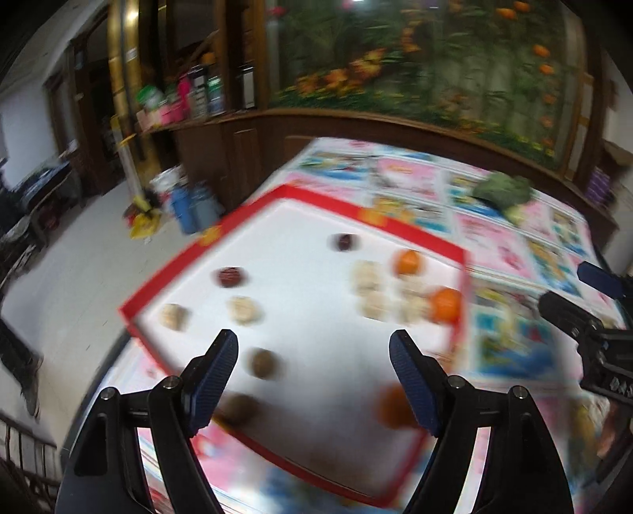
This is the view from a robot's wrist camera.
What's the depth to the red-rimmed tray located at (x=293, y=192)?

315 millimetres

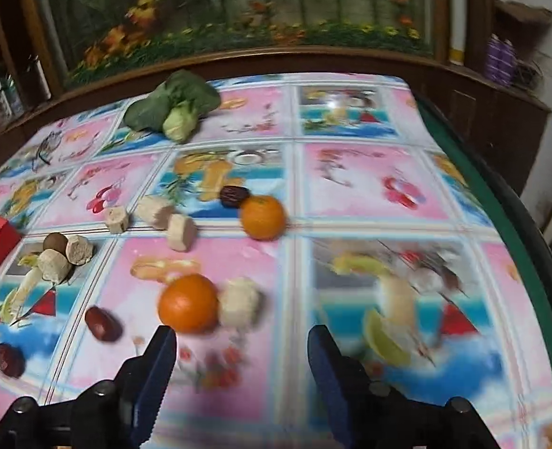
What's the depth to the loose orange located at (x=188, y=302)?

134 millimetres

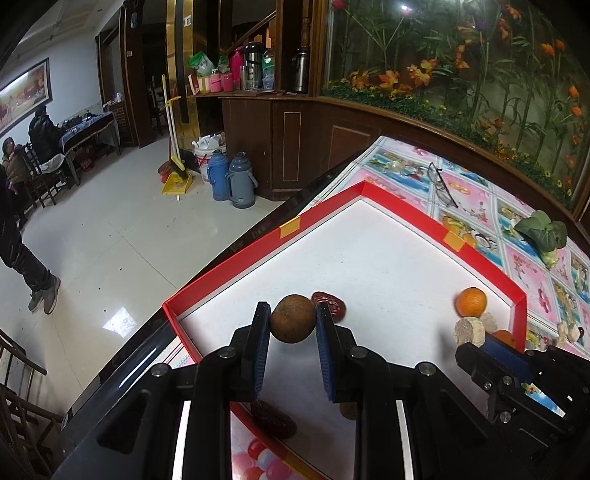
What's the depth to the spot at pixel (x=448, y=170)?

390 millimetres

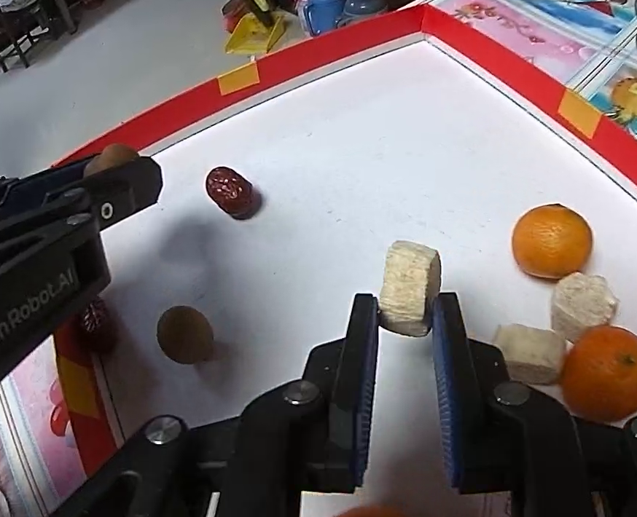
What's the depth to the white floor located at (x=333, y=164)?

215 millimetres

